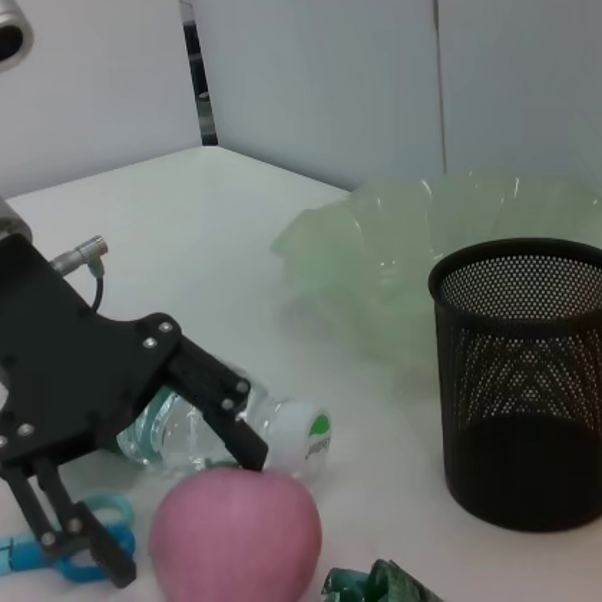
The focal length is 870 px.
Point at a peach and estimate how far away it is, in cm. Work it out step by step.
Position in the image: (234, 529)
Edge pixels: (151, 535), (321, 535)
Span in the image = 321 − 151 = 170 px
Physical span ≈ 6.8 cm
Distance = focal length × physical span ÷ span in the image = 870 × 6.8 ÷ 170 = 34.8 cm
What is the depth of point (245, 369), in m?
0.535
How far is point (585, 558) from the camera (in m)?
0.362
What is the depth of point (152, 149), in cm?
98.7
